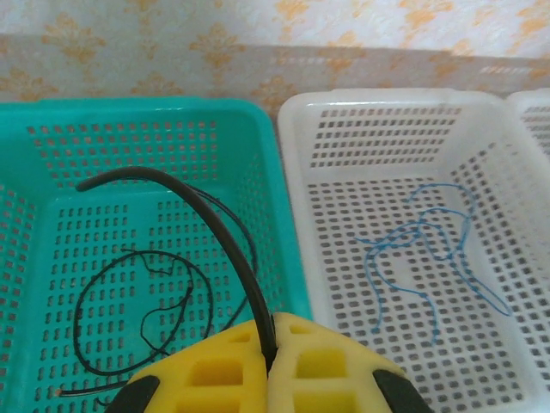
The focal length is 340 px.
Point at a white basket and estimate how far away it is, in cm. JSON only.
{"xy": [362, 148], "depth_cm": 39.3}
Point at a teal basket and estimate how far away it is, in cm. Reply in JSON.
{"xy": [62, 234], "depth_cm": 33.7}
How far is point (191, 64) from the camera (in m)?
0.377
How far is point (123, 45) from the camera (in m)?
0.347
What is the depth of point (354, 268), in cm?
36.2
